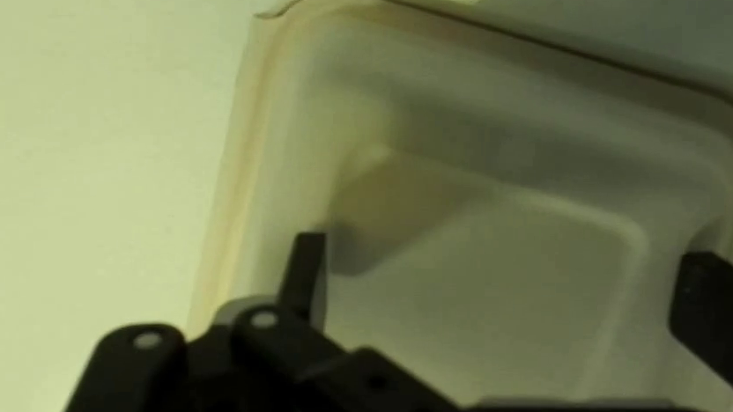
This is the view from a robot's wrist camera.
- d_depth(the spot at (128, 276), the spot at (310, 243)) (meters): 0.107
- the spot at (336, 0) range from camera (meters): 0.219
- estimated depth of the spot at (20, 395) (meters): 0.280
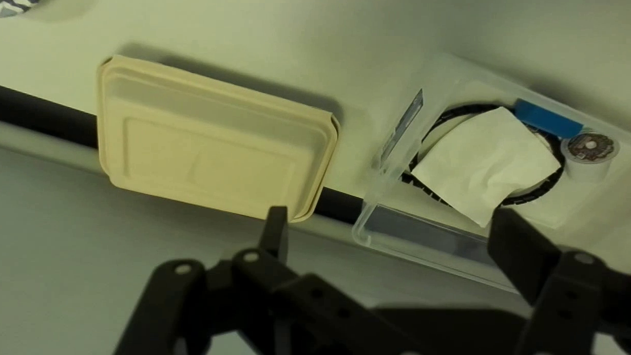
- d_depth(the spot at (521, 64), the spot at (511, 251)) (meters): 0.235
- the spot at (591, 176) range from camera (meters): 0.422
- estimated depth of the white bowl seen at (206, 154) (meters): 0.368
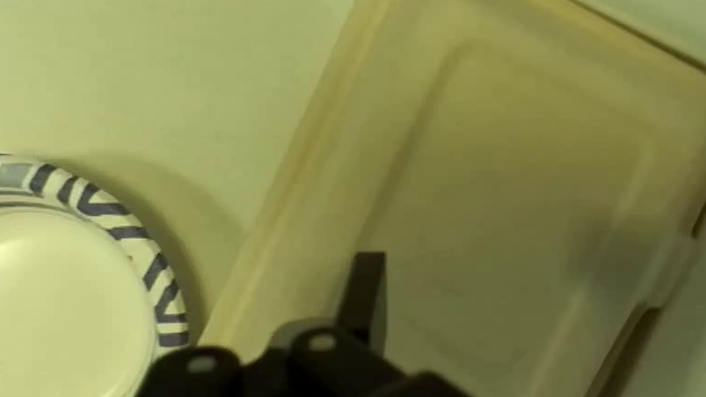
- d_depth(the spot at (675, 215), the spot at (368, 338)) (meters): 0.154
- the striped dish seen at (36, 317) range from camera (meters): 0.316
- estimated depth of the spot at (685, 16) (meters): 0.278
